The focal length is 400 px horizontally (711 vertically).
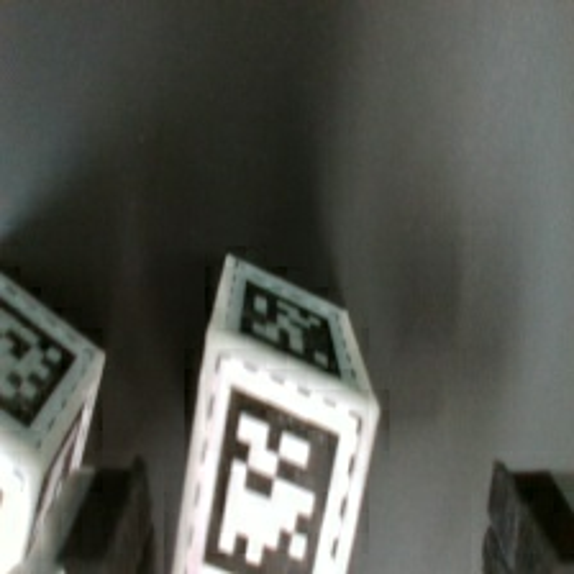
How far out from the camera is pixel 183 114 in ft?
0.30

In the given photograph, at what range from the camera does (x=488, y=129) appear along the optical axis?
95mm

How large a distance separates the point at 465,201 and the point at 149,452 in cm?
8.5

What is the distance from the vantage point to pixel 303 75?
0.297 feet

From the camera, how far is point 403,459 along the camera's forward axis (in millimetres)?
106

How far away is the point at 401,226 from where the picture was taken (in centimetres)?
9.7

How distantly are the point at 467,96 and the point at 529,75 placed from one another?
0.57 inches

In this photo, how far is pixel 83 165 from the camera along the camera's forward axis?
0.09 metres

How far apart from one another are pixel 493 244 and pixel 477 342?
0.047 feet

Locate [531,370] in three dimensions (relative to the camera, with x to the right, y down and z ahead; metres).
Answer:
(0.062, 0.013, 0.105)

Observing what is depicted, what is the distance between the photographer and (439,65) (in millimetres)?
92

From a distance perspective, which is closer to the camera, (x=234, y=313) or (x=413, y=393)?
(x=234, y=313)

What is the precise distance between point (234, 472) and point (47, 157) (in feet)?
0.19

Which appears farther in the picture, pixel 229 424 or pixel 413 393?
pixel 413 393

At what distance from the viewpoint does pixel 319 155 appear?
93 mm

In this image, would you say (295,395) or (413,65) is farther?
(413,65)

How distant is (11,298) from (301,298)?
0.213 feet

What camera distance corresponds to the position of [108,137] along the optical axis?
9.0cm

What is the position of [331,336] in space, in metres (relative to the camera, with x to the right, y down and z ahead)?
(0.009, 0.007, 0.086)

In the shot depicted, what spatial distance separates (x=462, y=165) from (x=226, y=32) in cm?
5.7

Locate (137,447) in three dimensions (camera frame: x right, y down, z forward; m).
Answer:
(-0.038, 0.023, 0.101)
